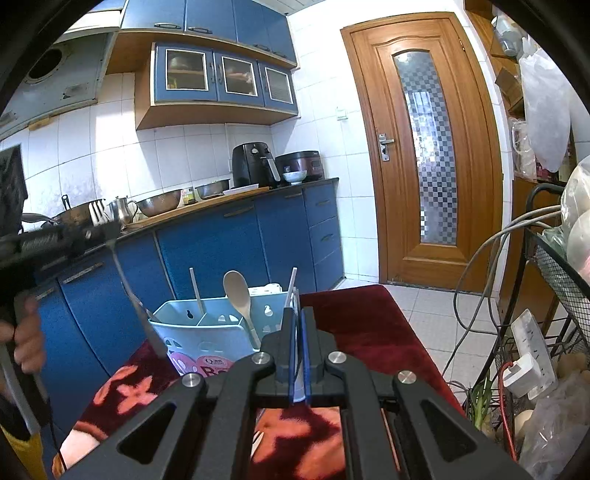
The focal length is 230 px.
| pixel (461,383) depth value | 66.5 cm. |
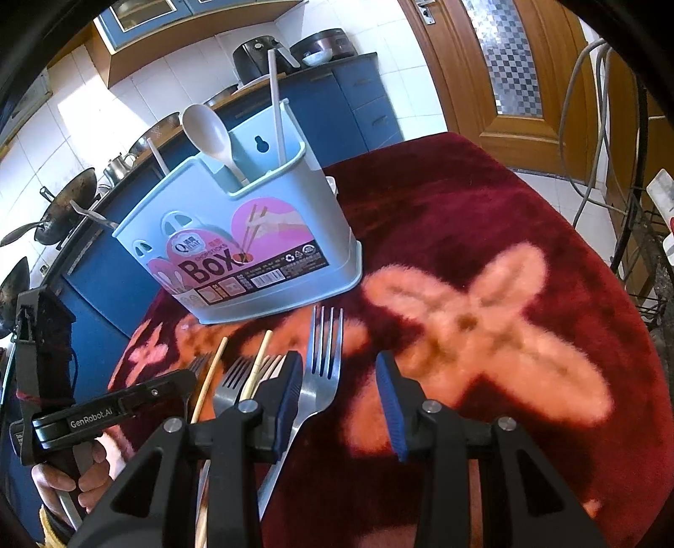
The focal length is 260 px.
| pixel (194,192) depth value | 13.5 cm. |
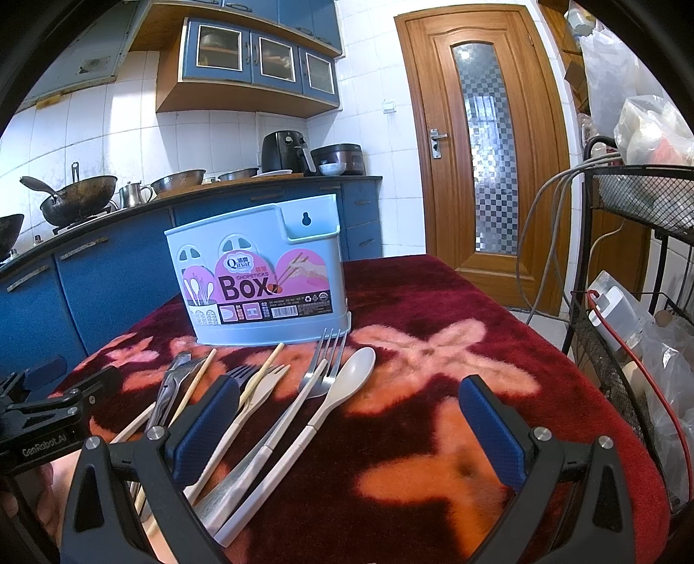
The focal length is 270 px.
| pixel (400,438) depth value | 13.6 cm. |
